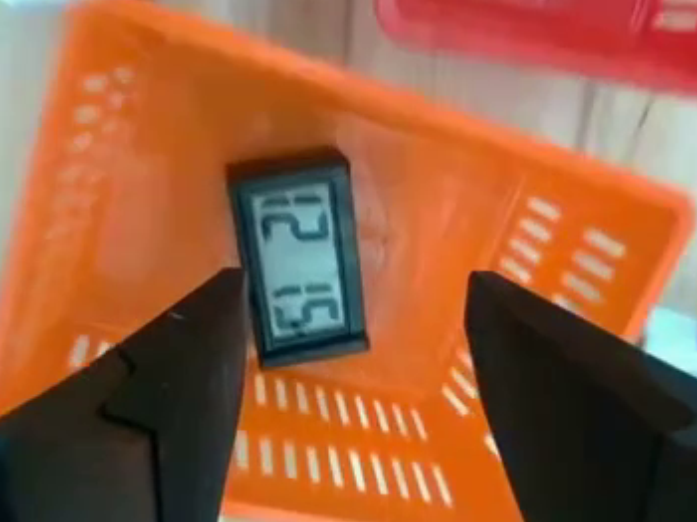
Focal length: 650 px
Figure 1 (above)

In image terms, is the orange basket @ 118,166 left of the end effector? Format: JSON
{"value": true}
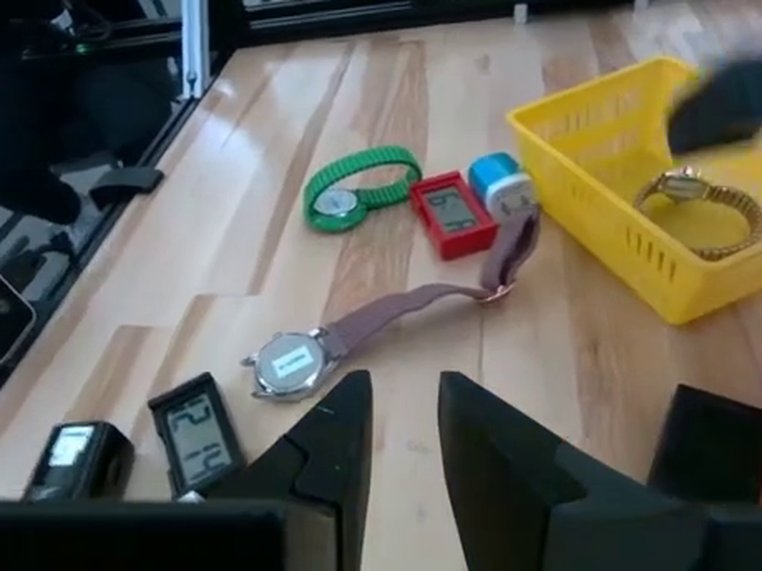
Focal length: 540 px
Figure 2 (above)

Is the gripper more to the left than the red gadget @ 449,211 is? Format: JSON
{"value": true}
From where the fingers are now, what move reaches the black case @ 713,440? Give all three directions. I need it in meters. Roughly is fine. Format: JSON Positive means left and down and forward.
{"left_m": -0.13, "down_m": 0.07, "forward_m": 0.08}
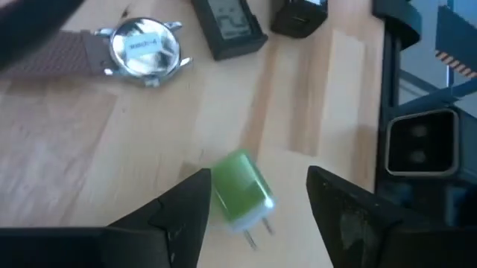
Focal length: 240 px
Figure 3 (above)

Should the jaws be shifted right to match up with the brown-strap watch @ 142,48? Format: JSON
{"value": false}
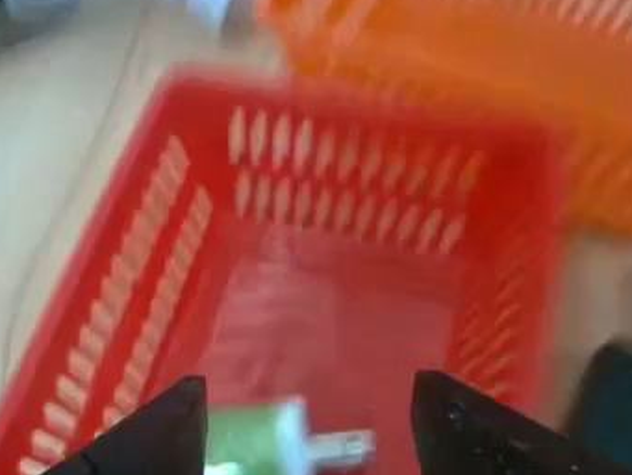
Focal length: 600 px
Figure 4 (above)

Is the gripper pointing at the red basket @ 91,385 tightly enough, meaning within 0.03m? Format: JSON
{"value": false}
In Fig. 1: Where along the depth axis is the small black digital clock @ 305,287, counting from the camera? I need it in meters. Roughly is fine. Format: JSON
{"value_m": 0.19}
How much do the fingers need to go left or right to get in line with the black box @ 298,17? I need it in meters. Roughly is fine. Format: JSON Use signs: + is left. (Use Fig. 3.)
{"left_m": -0.03}
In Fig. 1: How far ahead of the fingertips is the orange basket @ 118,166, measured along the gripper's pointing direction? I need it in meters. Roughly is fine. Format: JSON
{"value_m": 0.08}
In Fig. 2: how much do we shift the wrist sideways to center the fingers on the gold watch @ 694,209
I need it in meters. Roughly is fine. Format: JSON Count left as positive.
{"left_m": -0.18}
